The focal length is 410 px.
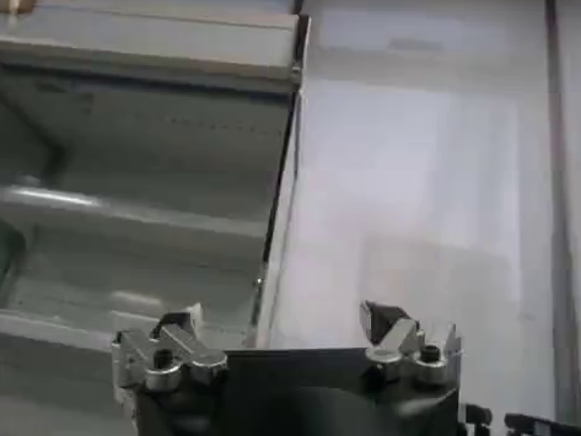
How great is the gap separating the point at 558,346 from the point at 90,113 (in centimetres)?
187.8

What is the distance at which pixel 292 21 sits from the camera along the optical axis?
1.03 meters

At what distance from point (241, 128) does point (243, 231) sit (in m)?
0.39

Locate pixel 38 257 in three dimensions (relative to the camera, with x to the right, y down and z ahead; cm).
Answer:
(-90.0, 14.0, 140.5)

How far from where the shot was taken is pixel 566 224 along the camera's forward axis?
65.62 inches

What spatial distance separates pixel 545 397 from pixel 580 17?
1763 millimetres

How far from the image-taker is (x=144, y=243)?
1.38m

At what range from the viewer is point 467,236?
5.427ft

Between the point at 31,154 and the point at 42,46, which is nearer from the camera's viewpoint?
the point at 42,46

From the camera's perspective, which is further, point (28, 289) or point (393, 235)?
point (393, 235)

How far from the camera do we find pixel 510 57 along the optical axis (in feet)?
6.38

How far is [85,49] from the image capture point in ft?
3.41

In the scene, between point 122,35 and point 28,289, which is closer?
point 122,35

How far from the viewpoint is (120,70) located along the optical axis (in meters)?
1.10

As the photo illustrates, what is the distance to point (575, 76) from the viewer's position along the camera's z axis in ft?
6.25

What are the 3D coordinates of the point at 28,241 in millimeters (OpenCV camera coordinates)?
(-938, 84, 1408)

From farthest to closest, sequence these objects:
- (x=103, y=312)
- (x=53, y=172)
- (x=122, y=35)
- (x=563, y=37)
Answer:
(x=563, y=37)
(x=53, y=172)
(x=103, y=312)
(x=122, y=35)

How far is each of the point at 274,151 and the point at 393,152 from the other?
0.64 meters

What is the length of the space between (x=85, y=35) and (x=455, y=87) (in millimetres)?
1537

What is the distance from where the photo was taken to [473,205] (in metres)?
1.70

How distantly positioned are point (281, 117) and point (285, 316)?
70.9 centimetres

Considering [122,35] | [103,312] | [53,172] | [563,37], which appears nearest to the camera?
[122,35]

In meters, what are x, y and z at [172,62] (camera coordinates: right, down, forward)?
(-0.303, -0.399, 1.039)
